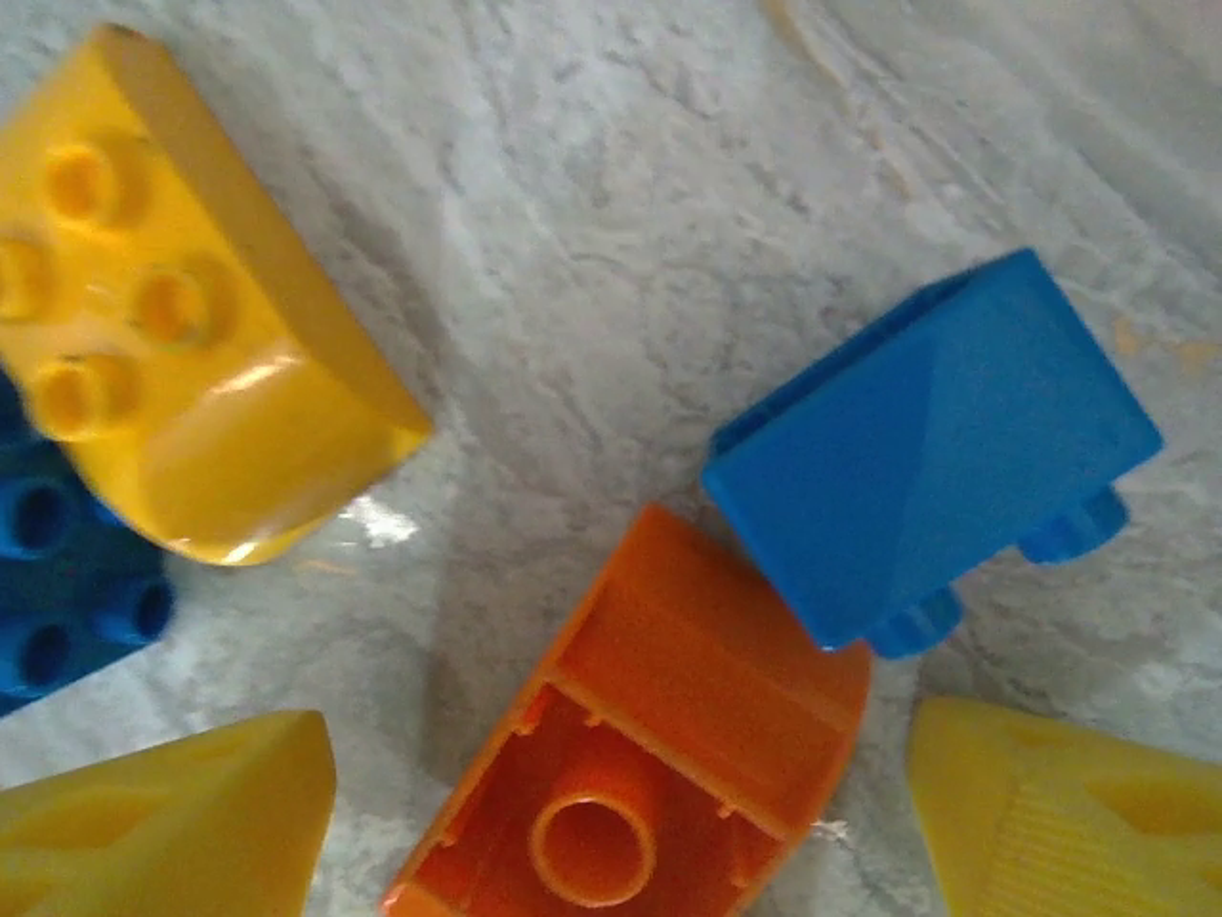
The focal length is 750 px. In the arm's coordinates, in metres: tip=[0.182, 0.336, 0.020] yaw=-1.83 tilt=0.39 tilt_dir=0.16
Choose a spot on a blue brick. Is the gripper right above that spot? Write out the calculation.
Blue brick: pixel (936, 461)
Going straight down, the gripper lands at: (622, 741)
Gap right in the image ≈ 0.031 m
Gap up in the image ≈ 0.037 m
Image right, in the arm's axes = (cos(yaw), sin(yaw)) = (cos(-1.83), sin(-1.83)) = (-0.256, -0.967)
Image up, in the arm's axes = (-sin(yaw), cos(yaw)) = (0.967, -0.256)
Move = gap right × image right + gap up × image up = 0.031 × (-0.256, -0.967) + 0.037 × (0.967, -0.256) = (0.028, -0.039) m
New position = tip + move = (0.182, 0.336) + (0.028, -0.039) = (0.210, 0.297) m
Distance to move = √(0.028² + (-0.039)²) = 0.048 m
Lined up (within 0.02 m)? 0.048 ≥ 0.02, so no
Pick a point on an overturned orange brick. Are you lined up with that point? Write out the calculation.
Overturned orange brick: pixel (650, 767)
Going straight down, the gripper lands at: (622, 741)
Gap right in the image ≈ 0.006 m
Gap up in the image ≈ 0.003 m
Image right, in the arm's axes = (cos(yaw), sin(yaw)) = (cos(-1.83), sin(-1.83)) = (-0.256, -0.967)
Image up, in the arm's axes = (-sin(yaw), cos(yaw)) = (0.967, -0.256)
Move = gap right × image right + gap up × image up = 0.006 × (-0.256, -0.967) + 0.003 × (0.967, -0.256) = (0.001, -0.007) m
New position = tip + move = (0.182, 0.336) + (0.001, -0.007) = (0.183, 0.329) m
Distance to move = √(0.001² + (-0.007)²) = 0.007 m
Lined up (within 0.02 m)? 0.007 < 0.02, so yes
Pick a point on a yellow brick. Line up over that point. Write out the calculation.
Yellow brick: pixel (174, 365)
Going straight down, the gripper lands at: (622, 741)
Gap right in the image ≈ -0.046 m
Gap up in the image ≈ 0.047 m
Image right, in the arm's axes = (cos(yaw), sin(yaw)) = (cos(-1.83), sin(-1.83)) = (-0.256, -0.967)
Image up, in the arm's axes = (-sin(yaw), cos(yaw)) = (0.967, -0.256)
Move = gap right × image right + gap up × image up = -0.046 × (-0.256, -0.967) + 0.047 × (0.967, -0.256) = (0.057, 0.032) m
New position = tip + move = (0.182, 0.336) + (0.057, 0.032) = (0.239, 0.368) m
Distance to move = √(0.057² + 0.032²) = 0.065 m
Lined up to begin with (within 0.02 m)? 0.065 ≥ 0.02, so no
